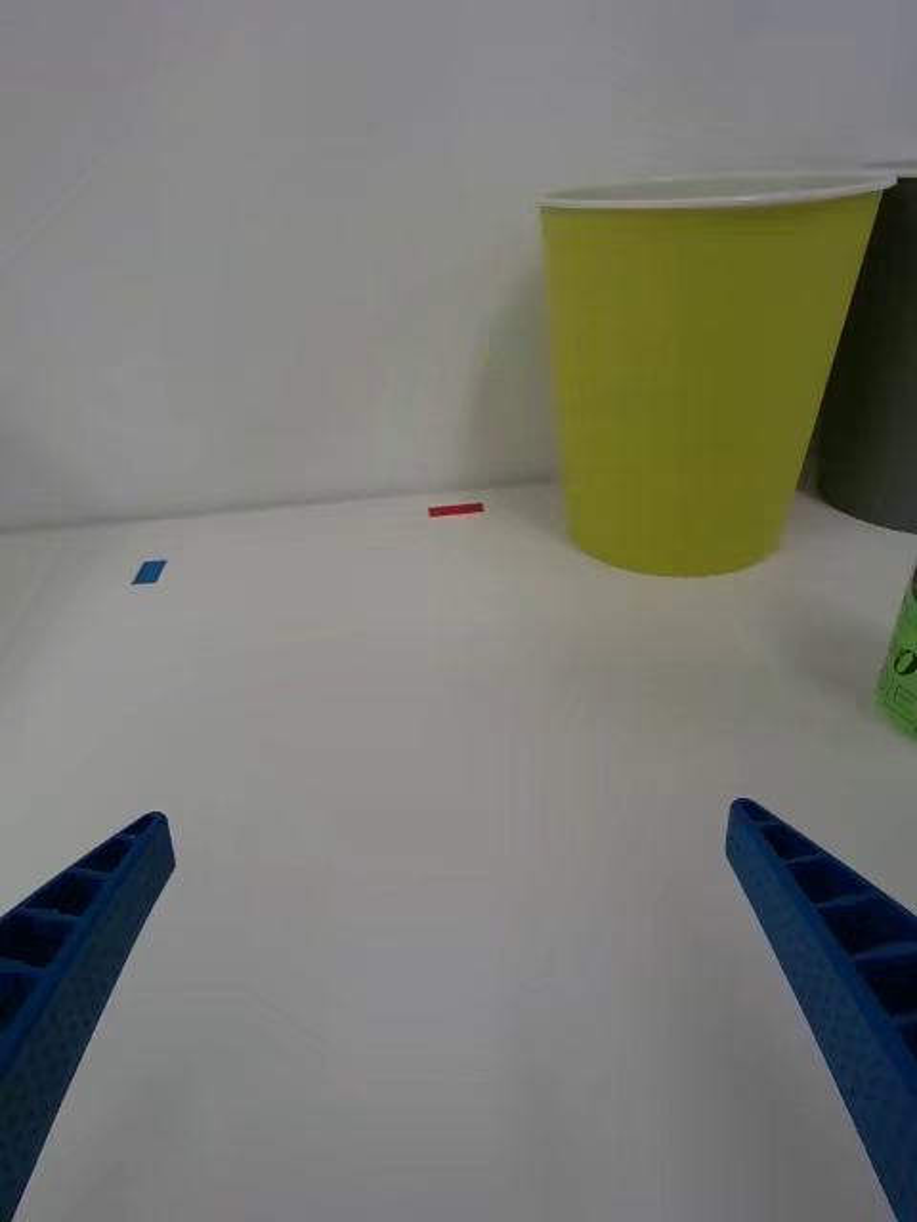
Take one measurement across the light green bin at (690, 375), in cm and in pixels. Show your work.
Physical size ≈ 27.6 cm
Opposite edges: (726, 178), (754, 563)
Size in pixels = √((754 - 726)² + (563 - 178)²) = 386 px
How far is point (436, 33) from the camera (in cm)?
48.8
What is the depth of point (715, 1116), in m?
0.221
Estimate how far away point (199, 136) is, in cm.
50.6
